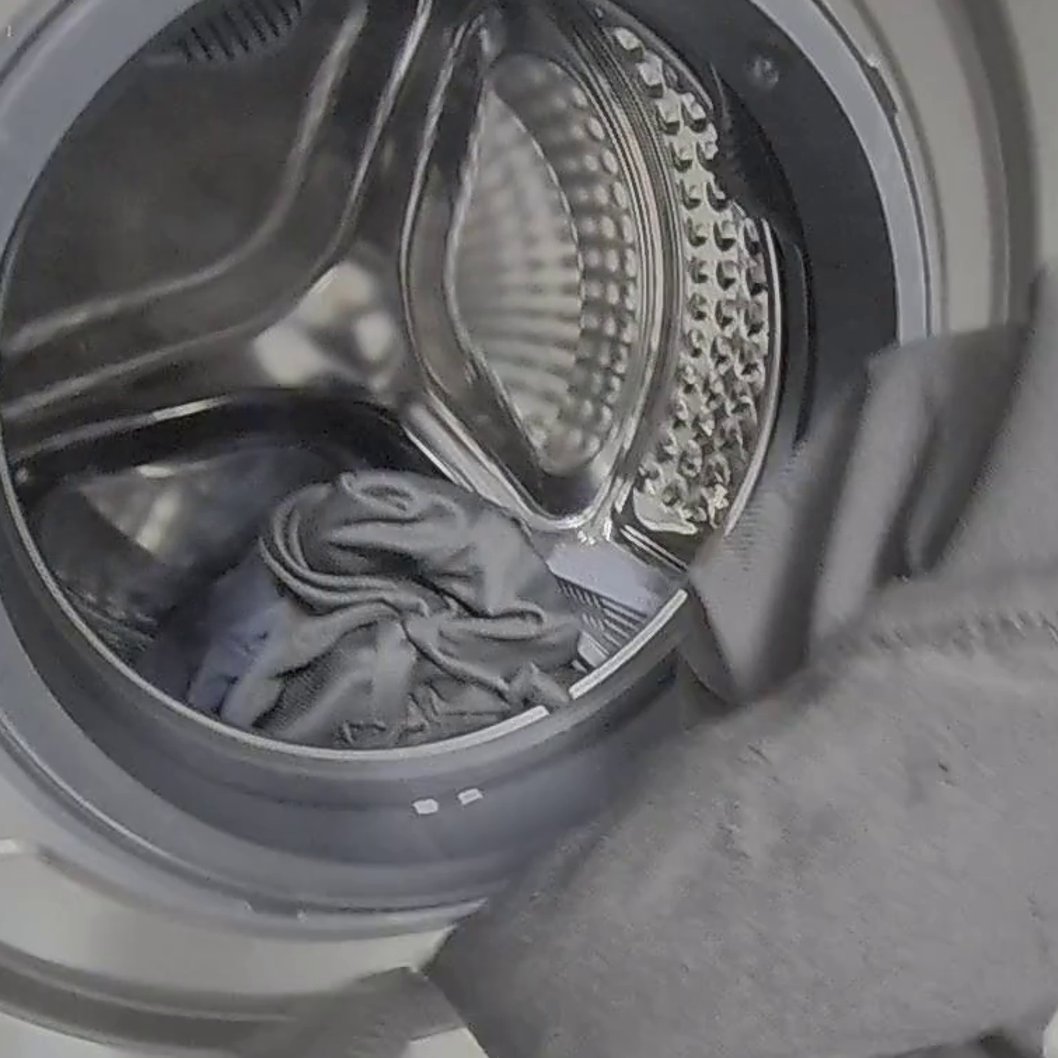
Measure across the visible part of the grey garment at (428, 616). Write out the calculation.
True span ≈ 16.0 cm
Edges: (275, 598), (579, 635)
Apparent span = √((579 - 275)² + (635 - 598)²) = 306 px
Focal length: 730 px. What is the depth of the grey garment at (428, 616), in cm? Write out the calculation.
Depth = focal length · true span / apparent span = 730 · 16.0 / 306 = 38.2 cm
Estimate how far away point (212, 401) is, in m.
0.384
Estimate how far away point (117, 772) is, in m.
0.175
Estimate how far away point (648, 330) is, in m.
0.520
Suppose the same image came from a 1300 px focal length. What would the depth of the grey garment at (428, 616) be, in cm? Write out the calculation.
Depth = focal length · true span / apparent span = 1300 · 16.0 / 306 = 68.0 cm
